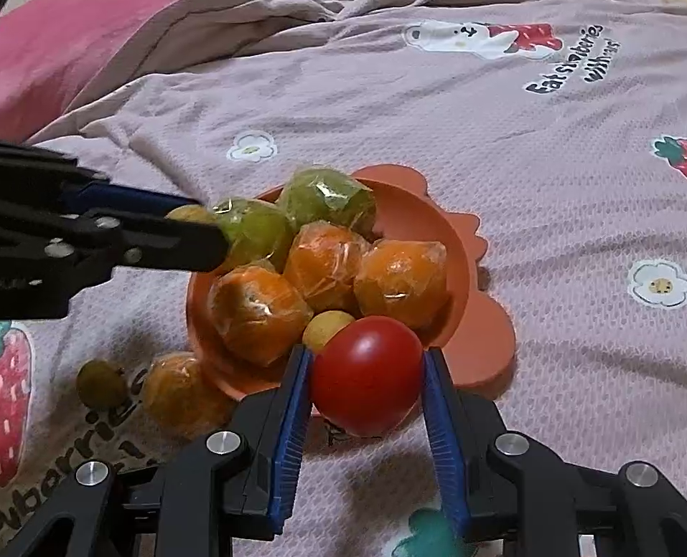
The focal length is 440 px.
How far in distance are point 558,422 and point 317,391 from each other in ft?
0.318

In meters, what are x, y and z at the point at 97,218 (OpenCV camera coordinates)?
(-0.079, -0.018, 0.125)

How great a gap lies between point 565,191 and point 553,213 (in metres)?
0.024

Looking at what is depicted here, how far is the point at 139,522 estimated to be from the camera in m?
0.068

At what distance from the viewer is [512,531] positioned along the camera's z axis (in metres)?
0.065

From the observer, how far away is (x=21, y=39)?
364 millimetres

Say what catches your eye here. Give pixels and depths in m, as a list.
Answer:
- tomato [368,378]: 0.106 m
- small fruit [103,383]: 0.186 m

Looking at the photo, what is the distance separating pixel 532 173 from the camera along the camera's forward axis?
9.52 inches

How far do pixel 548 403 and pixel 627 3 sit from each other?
26.91 inches

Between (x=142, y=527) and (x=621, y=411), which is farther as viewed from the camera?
(x=621, y=411)

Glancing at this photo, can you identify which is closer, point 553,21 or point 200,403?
point 200,403

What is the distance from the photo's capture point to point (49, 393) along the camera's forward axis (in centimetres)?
19.7

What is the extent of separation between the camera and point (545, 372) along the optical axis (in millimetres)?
159

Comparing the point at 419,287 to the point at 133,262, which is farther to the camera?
the point at 419,287

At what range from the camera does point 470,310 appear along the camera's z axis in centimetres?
16.9

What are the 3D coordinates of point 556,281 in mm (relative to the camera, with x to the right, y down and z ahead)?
(100, 2, 190)

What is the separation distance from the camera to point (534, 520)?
0.195 ft

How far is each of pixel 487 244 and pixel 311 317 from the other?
0.088m
